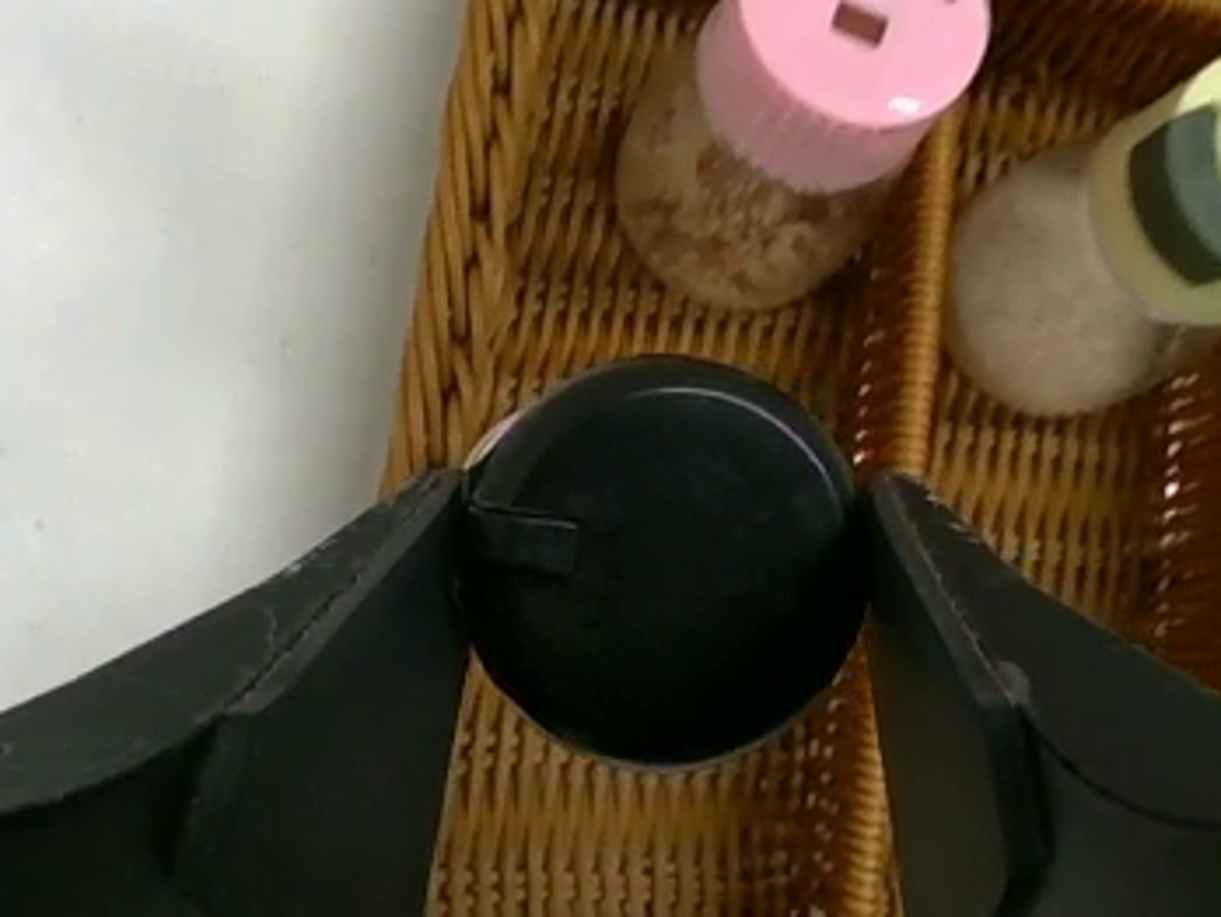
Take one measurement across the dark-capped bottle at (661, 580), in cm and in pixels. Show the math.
True size ≈ 4.0 cm
Endpoints: (661, 358), (661, 768)
Size in pixels = 768 - 358 = 410 px
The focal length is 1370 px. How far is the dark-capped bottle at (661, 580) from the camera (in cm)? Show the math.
Distance = focal length × true size / size in pixels = 1370 × 4.0 / 410 = 13.4 cm
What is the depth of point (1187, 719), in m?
0.079
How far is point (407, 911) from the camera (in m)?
0.116
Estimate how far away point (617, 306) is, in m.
0.334
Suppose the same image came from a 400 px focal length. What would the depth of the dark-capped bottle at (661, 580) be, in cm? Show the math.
Distance = focal length × true size / size in pixels = 400 × 4.0 / 410 = 3.9 cm
